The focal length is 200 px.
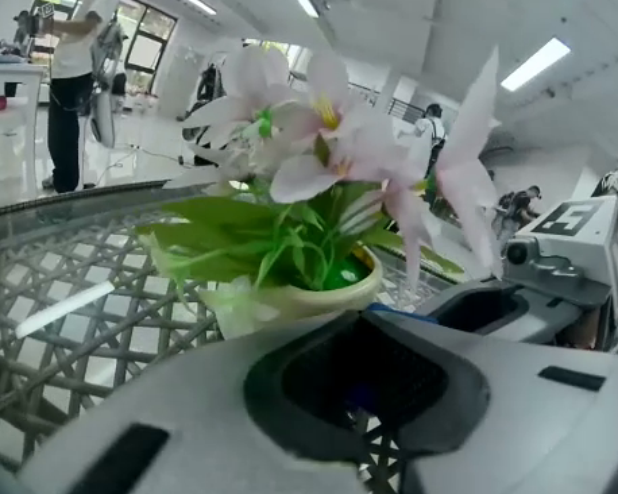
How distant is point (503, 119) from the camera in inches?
88.20

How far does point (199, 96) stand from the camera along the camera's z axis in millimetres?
1766

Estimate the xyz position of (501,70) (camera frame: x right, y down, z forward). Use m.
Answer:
(2.540, -2.363, 1.318)

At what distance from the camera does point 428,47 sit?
1787mm

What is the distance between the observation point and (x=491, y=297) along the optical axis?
12.2 cm

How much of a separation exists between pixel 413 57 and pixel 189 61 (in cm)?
510.8

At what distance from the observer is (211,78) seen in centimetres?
159.0

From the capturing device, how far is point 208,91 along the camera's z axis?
1669mm

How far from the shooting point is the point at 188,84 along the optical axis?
389.2 cm

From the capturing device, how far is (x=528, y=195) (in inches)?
83.18

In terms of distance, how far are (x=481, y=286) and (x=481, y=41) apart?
3.238 meters

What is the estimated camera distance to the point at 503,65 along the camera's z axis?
1.198 meters

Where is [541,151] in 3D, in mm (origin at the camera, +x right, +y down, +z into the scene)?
(4697, -1777, 2157)

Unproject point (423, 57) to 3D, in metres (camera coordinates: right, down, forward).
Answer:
(1.682, -2.995, 2.015)
